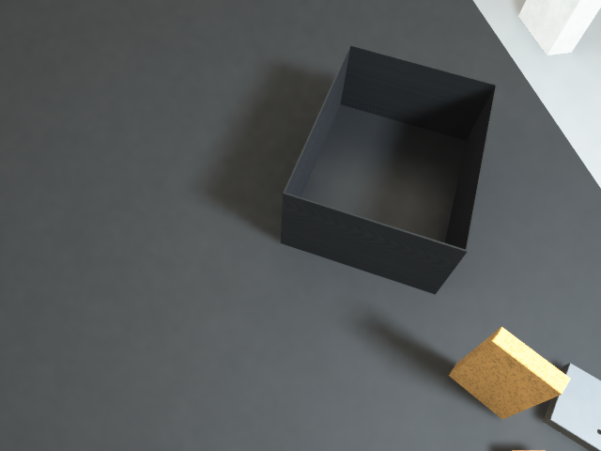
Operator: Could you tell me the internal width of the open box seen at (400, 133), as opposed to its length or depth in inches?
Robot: 6.9
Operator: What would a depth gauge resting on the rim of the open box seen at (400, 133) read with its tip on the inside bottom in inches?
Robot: 3.8
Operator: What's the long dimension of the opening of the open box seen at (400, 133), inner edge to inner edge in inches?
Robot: 9.1
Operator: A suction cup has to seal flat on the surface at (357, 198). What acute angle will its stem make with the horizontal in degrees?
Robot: 90
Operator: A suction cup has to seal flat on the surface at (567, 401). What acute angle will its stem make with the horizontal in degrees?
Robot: 90
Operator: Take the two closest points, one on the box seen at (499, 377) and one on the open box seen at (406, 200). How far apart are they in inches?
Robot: 2.9
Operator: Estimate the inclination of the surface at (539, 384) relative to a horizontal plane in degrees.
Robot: 89
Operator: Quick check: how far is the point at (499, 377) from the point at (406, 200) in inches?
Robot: 9.3
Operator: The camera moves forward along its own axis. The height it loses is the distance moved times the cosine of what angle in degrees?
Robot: 32
